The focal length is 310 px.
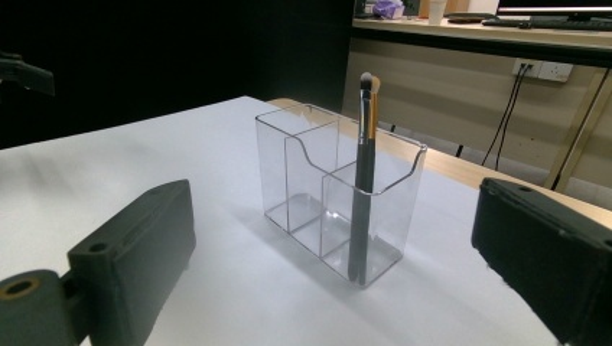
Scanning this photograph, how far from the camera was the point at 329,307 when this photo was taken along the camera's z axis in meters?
0.216

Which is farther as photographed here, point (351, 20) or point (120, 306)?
point (351, 20)

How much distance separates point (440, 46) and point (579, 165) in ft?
2.363

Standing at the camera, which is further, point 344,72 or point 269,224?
point 344,72

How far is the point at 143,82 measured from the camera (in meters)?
0.868

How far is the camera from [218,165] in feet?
1.300

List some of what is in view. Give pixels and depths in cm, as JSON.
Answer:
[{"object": "brush", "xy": [361, 173], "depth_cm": 23.3}, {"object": "organiser", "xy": [339, 195], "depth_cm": 20.5}]

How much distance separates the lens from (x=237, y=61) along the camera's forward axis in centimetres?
107.3

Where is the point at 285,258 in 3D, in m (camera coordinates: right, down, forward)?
(-0.017, 0.071, 0.258)

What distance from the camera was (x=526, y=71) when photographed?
1.148 m

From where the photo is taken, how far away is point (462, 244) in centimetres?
26.9

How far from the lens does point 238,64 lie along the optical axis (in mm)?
1078

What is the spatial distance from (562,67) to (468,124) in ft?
1.254

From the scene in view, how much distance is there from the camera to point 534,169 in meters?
1.299

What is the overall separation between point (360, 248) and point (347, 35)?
4.417ft

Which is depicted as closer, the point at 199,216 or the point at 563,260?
the point at 563,260

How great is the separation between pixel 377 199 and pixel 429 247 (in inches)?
4.36

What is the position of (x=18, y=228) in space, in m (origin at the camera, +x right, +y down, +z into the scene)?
(-0.269, 0.053, 0.291)
